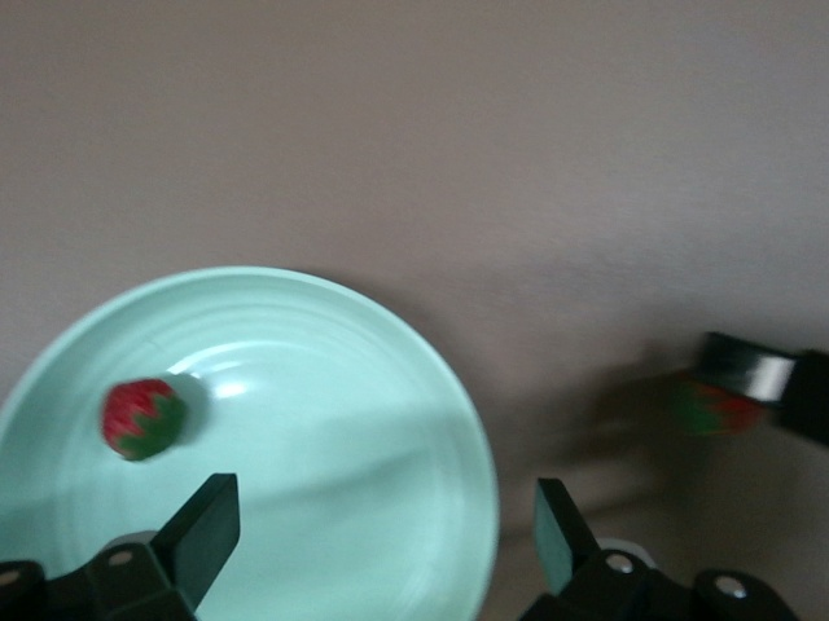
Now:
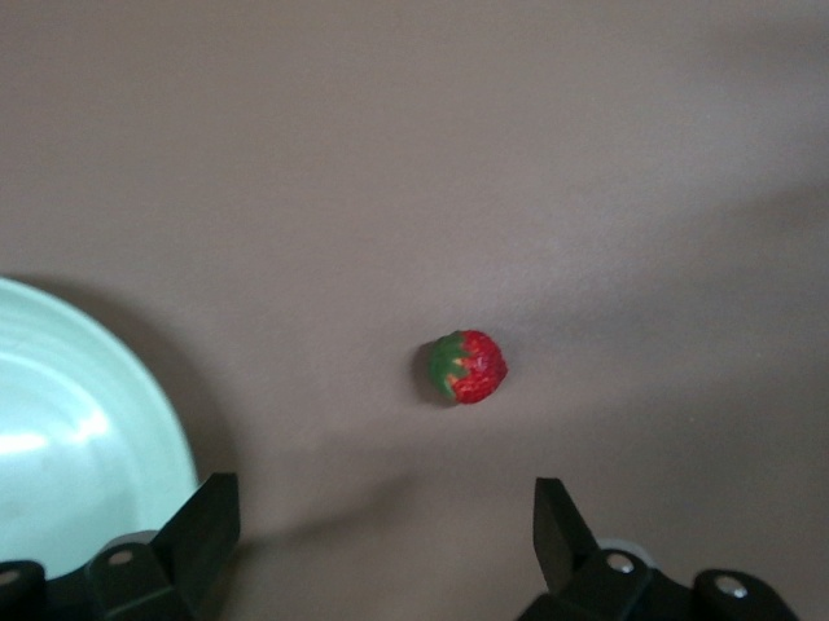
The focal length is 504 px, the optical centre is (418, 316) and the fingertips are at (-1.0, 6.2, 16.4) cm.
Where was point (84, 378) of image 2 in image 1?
[380, 366]
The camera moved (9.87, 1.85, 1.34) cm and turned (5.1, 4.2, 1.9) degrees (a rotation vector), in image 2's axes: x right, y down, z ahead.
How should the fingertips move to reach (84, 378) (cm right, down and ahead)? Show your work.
In image 1: (380, 366)
Lens distortion: small
With the camera's turn undone = (380, 366) rotated by (-5.1, -4.2, -1.9) degrees = (344, 414)
Shift in x = 344 - 84 = 260 px
Pixels from centre = 344 - 418 = -74 px
Depth = (focal length * move right - pixels from centre * move ahead) / shift = (504 * 9.87 - (-74) * 1.34) / 260 = (4974.48 - (-99.16)) / 260 = 5073.64 / 260 = 19.5 cm
Right of the camera ~ -13.1 cm
Down from the camera ~ 2.4 cm
From the fingertips = (right, down, depth) - fingertips = (-13.1, 2.4, 19.5) - (-1.0, 6.2, 16.4) = (-12.1, -3.8, 3.1) cm
Between the fingers? no
